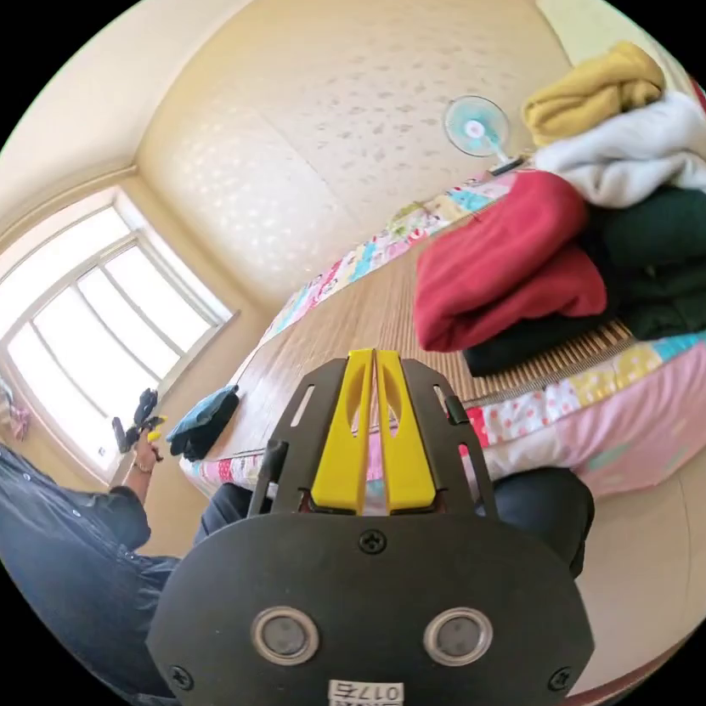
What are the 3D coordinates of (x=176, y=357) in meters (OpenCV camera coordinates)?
(-1.518, 0.028, 1.742)

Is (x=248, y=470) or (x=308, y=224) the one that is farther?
(x=308, y=224)

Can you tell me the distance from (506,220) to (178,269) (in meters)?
2.535

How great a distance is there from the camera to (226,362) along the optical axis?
1.878 metres

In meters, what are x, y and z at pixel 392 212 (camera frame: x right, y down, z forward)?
(0.263, -1.005, 1.526)

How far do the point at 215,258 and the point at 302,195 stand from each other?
113.4 cm

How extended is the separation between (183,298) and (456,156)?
2522 mm

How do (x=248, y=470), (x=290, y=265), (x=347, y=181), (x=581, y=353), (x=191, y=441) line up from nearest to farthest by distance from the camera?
1. (x=581, y=353)
2. (x=248, y=470)
3. (x=191, y=441)
4. (x=347, y=181)
5. (x=290, y=265)

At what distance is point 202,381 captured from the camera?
5.480ft

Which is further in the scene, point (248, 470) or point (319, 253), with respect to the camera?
point (319, 253)

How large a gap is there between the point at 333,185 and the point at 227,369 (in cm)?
165.3

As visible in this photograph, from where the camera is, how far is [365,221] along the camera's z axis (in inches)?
63.40

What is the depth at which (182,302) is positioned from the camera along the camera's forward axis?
75.44 inches

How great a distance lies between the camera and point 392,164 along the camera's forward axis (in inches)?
51.56

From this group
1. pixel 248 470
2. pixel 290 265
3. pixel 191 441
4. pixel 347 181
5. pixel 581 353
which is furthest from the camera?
pixel 290 265

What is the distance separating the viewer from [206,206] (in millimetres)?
1711

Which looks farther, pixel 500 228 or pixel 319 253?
pixel 319 253

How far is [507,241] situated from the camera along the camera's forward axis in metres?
0.216

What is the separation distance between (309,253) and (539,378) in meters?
1.948

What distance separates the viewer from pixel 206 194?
1634 millimetres

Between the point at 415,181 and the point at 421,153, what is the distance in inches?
8.19

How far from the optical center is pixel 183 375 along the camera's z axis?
1.574m

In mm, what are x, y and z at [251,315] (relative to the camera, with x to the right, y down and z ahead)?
(-1005, -366, 2225)
